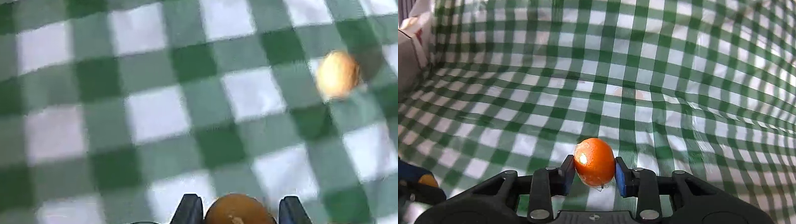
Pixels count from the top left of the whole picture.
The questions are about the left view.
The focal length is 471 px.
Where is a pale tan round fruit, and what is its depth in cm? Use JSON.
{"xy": [338, 73], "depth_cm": 28.1}
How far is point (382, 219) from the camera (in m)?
0.26
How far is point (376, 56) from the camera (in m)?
0.32
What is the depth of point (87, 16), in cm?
28.5
